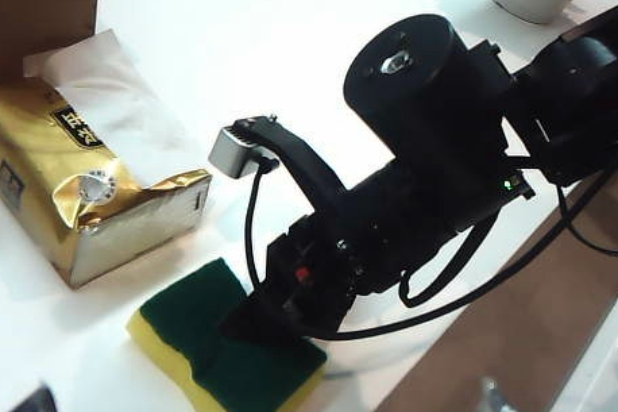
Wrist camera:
Query: Suppose a detector swapped the horizontal pixel positions of the tissue pack and the sponge, with x growing rightward. Would the x-value it gives the tissue pack be too large or too small?
Result: Too large.
Query: Which of the sponge or the tissue pack would come nearer the other if slid rightward in the camera's view?
Result: The tissue pack.
